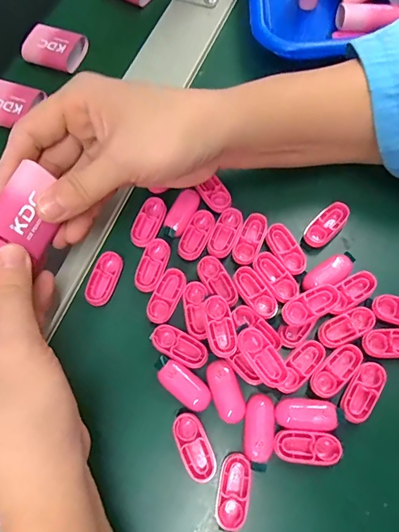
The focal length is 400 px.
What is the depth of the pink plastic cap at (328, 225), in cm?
25.7
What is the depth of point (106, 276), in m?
0.244
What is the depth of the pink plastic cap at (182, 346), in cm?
22.9
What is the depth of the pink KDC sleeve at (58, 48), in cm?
32.6
